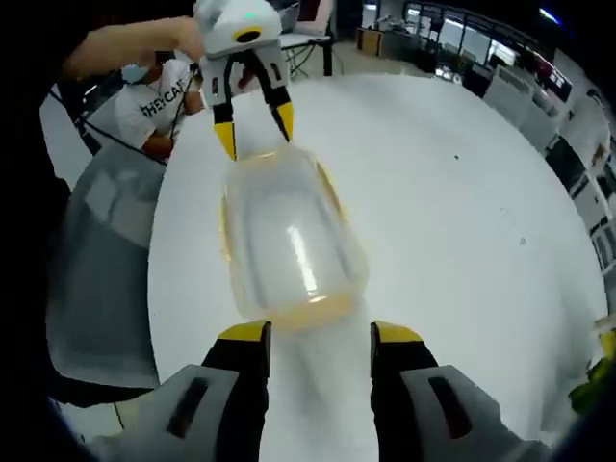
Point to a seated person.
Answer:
(160, 87)

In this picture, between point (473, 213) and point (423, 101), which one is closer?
point (473, 213)

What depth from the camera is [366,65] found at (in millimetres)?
2545

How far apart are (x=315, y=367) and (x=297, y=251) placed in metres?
0.134

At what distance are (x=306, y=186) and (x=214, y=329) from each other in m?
0.230

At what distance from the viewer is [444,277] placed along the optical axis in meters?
0.212

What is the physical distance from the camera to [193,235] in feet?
0.867

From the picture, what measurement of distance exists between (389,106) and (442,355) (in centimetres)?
52.9

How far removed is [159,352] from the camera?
180 millimetres

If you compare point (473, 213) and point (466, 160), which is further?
point (466, 160)

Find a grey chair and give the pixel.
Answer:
[102, 260]

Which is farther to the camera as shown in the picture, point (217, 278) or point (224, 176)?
point (224, 176)

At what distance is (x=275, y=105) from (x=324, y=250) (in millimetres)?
182

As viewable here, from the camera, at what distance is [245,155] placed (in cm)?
34.1

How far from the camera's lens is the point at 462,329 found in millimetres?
177

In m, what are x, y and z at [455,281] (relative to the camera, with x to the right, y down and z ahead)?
(0.177, 0.059, 0.207)

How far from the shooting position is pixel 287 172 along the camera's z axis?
0.308 meters

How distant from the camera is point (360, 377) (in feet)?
0.552

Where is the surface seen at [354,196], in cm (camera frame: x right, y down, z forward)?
(5.5, -5.2, 27.8)
